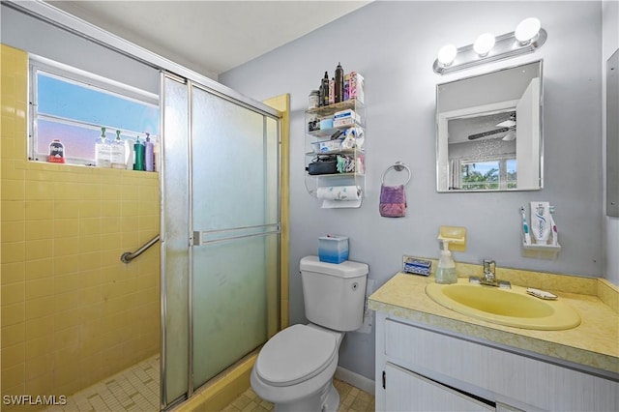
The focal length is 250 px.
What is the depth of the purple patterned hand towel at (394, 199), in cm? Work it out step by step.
Edge pixels: (392, 185), (392, 217)
Actual span: about 18.5 cm
Apparent span = 217 - 185 = 32 px
Distance from the camera = focal length * actual span / apparent span = 250 * 18.5 / 32 = 144.5 cm
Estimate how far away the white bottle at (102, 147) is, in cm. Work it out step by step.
Edge pixels: (102, 127), (102, 167)
Actual span: about 27.3 cm
Apparent span = 167 - 127 = 40 px
Distance from the camera = focal length * actual span / apparent span = 250 * 27.3 / 40 = 170.6 cm
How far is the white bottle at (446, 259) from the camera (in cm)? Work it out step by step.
Edge pixels: (446, 240), (446, 284)
Actual span: about 20.7 cm
Apparent span = 284 - 240 = 44 px
Distance from the camera = focal length * actual span / apparent span = 250 * 20.7 / 44 = 117.6 cm
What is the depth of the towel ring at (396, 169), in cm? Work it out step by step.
Edge pixels: (381, 176), (411, 176)
Actual span: about 17.4 cm
Apparent span = 411 - 381 = 30 px
Distance from the camera = focal length * actual span / apparent span = 250 * 17.4 / 30 = 145.0 cm
